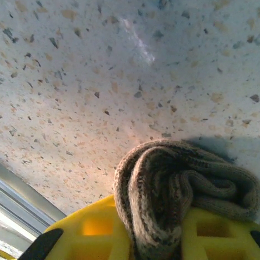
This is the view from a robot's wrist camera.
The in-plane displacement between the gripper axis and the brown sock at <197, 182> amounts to two centimetres right and two centimetres up.
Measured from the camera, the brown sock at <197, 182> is eight centimetres away.
